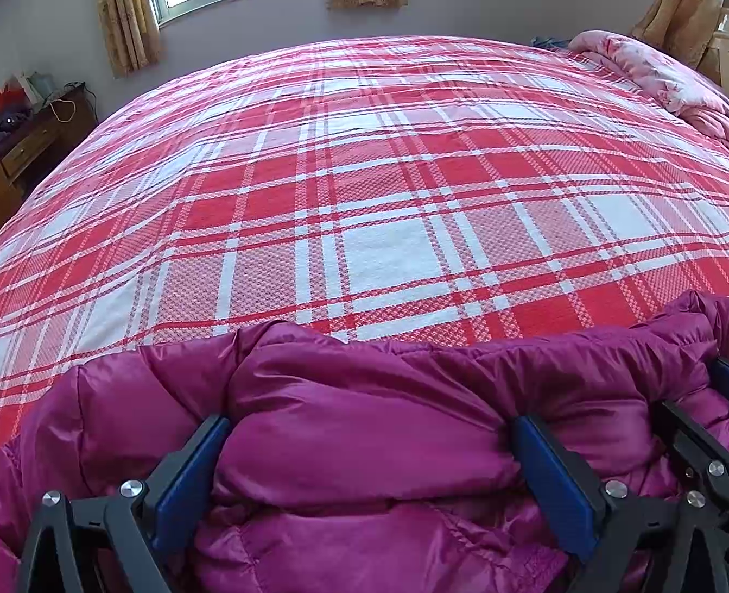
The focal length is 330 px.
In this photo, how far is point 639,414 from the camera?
86mm

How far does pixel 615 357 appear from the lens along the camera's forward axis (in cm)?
9.2

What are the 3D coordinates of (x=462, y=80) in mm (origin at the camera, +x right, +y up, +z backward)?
(124, 284, -360)

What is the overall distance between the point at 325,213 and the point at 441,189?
0.07 m

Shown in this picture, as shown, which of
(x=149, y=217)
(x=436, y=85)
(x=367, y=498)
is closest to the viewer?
(x=367, y=498)

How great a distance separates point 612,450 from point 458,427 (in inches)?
2.28

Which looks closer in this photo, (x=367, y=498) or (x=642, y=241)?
(x=367, y=498)

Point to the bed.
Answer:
[395, 207]

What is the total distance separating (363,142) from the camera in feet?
0.77

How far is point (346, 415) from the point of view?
8.5 cm

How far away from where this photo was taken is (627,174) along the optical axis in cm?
20.1

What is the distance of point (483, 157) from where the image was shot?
0.21 meters

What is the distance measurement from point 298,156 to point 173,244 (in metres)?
0.11

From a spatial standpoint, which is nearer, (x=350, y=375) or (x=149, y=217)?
(x=350, y=375)

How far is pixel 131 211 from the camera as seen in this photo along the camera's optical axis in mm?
221

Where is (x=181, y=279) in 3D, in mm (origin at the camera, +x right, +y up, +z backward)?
(-96, 11, -158)

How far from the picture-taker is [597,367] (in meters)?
0.09

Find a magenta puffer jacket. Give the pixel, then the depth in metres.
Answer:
(368, 436), 0.082 metres

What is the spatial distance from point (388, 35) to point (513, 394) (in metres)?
1.84
